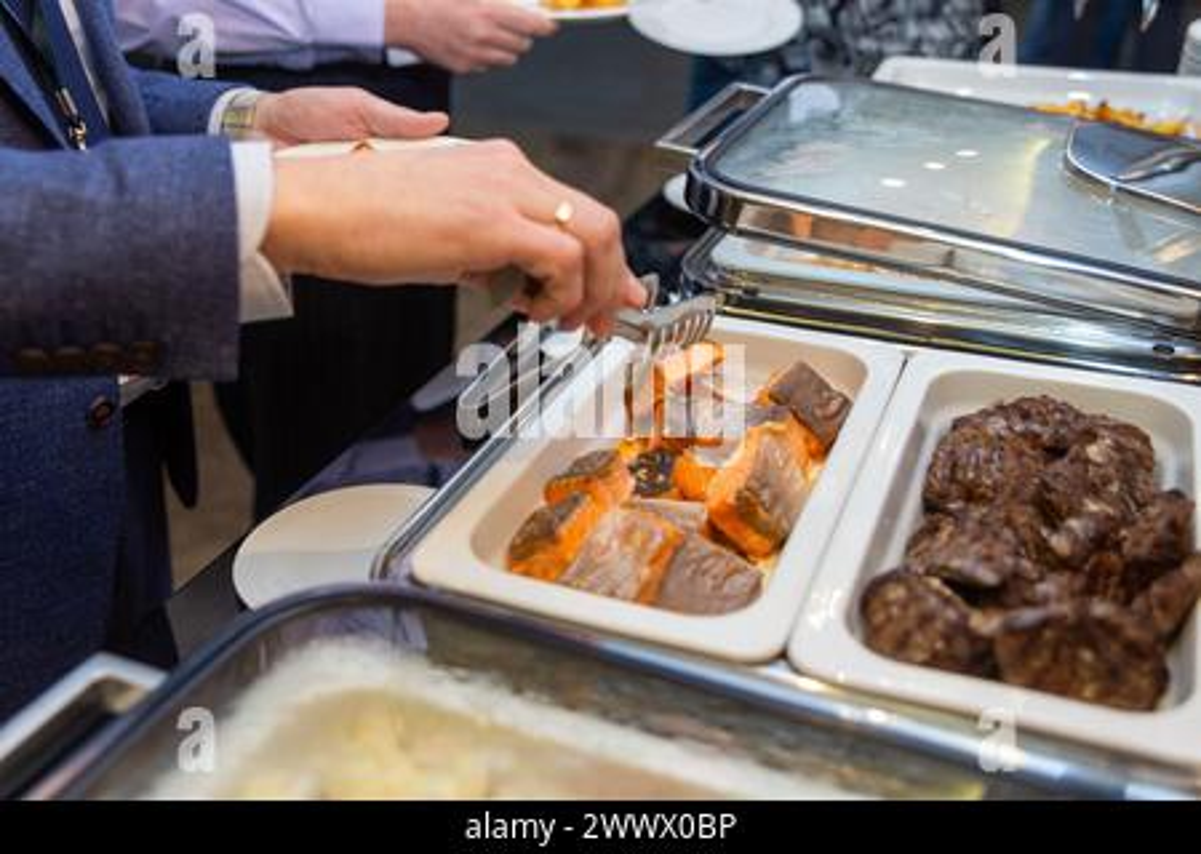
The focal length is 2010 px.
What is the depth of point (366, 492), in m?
1.209
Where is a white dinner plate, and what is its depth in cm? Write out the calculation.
Position in the image: (321, 540)
Opposite edges: (236, 585), (431, 489)
Size in pixels = sqrt((431 - 236)^2 + (585 - 489)^2) = 217 px
Actual size: about 12.5 cm
Distance from the camera = focal length * actual size / size in pixels = 2010 * 12.5 / 217 = 115.8 cm
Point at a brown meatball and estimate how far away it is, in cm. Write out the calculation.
Position in the image: (1084, 655)
Opposite edges: (996, 636), (1167, 671)
Size in pixels = sqrt((1167 - 996)^2 + (671 - 636)^2) = 175 px
Actual size: about 8.8 cm
Distance from the camera = focal length * actual size / size in pixels = 2010 * 8.8 / 175 = 101.1 cm
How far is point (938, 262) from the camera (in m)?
1.339
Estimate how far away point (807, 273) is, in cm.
143.5
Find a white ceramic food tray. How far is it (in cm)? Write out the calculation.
Position in the image: (537, 463)
Opposite edges: (431, 585), (879, 420)
Size in pixels = sqrt((879 - 431)^2 + (585 - 420)^2) = 477 px
Actual size: about 26.8 cm
Distance from the camera = focal length * actual size / size in pixels = 2010 * 26.8 / 477 = 112.9 cm
